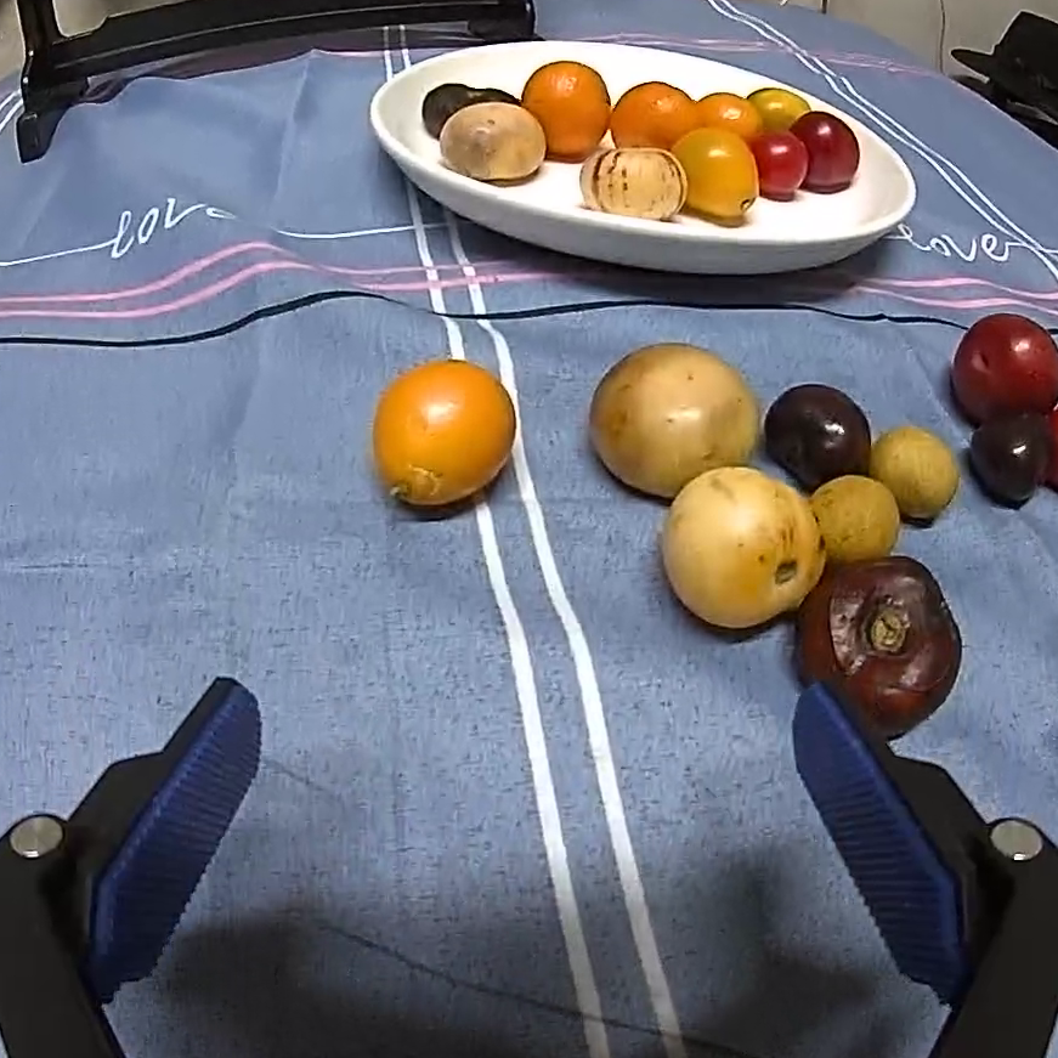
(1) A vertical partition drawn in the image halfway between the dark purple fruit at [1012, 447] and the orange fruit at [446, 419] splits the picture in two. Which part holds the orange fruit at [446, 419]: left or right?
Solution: left
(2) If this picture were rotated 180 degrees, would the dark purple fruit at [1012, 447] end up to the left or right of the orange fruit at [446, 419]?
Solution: left
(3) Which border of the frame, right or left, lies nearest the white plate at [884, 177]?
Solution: right
